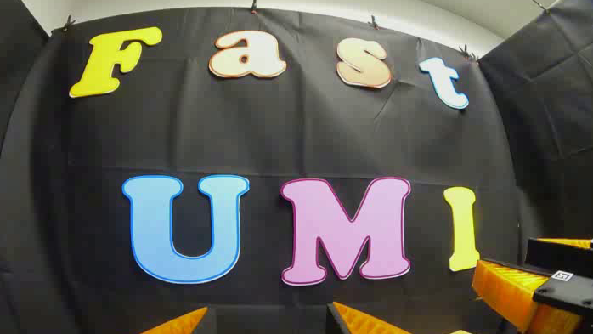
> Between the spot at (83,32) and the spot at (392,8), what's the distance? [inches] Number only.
51.5
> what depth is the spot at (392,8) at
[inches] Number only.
39.6
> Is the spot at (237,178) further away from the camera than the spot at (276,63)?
No.
